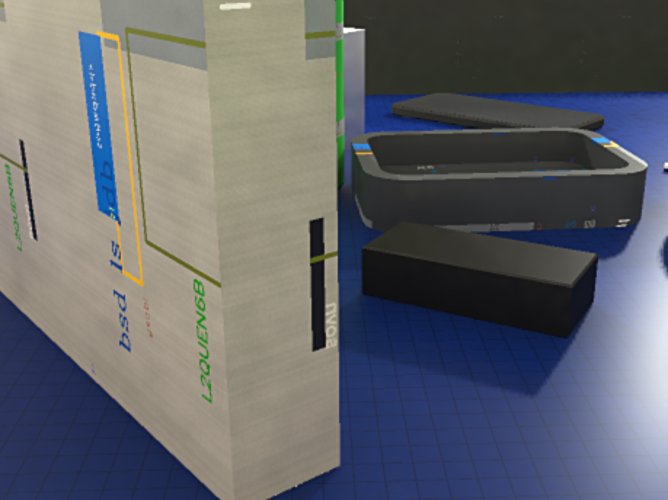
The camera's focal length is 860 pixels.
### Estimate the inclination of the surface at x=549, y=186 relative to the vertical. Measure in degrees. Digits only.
0

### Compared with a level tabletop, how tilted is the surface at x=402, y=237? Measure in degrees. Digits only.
0

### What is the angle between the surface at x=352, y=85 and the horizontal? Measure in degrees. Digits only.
90

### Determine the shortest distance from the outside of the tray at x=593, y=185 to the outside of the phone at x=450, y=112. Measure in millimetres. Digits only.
81

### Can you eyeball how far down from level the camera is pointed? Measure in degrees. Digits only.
21

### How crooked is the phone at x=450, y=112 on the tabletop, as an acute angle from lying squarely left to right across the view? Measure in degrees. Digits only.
42

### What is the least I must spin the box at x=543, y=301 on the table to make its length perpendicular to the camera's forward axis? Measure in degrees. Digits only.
30

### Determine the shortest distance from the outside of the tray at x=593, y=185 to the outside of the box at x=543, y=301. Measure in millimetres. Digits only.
43

